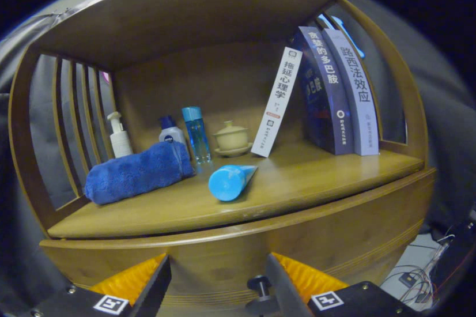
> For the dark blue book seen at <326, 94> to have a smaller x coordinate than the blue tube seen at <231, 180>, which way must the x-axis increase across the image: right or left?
Left
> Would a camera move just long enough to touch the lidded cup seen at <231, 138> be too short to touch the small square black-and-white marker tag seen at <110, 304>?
No
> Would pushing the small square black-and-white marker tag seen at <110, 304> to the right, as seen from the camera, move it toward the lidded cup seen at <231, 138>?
Yes
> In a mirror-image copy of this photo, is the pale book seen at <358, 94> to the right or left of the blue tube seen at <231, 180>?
Left
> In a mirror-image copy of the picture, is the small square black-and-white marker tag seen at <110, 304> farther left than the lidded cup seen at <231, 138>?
No
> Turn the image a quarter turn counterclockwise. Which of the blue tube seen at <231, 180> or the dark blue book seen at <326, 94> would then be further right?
The blue tube
